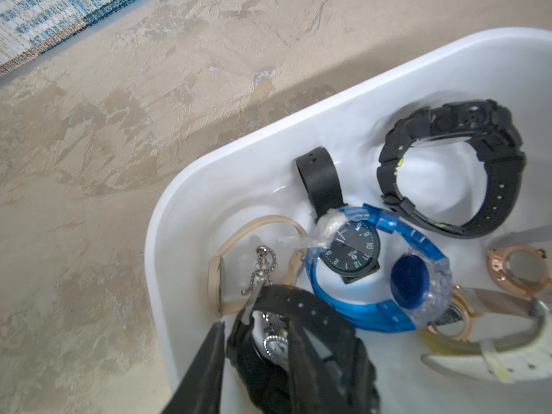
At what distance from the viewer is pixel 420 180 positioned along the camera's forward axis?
17.8 centimetres

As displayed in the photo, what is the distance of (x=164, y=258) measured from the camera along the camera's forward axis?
0.120m

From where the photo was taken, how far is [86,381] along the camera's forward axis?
0.546 ft

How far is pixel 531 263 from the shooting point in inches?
6.41

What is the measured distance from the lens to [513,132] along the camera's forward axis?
0.144 m

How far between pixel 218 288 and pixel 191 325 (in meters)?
0.024

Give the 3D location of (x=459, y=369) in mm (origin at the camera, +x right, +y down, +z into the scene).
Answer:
(88, 73, 122)

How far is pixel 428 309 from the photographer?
13.6 centimetres

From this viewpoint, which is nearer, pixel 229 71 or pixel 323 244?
pixel 323 244

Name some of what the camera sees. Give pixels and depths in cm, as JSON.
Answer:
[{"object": "storage box", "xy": [248, 161], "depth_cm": 13.6}]

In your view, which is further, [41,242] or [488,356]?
[41,242]

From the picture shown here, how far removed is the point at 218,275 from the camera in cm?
14.4

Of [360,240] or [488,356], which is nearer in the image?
[488,356]

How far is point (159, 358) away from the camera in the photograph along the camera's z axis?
0.548 ft

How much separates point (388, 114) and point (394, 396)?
0.169 meters

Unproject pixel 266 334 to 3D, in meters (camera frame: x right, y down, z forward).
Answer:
(-0.007, 0.076, 0.150)

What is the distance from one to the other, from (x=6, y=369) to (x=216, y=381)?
0.759 feet

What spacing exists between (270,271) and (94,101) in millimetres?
229
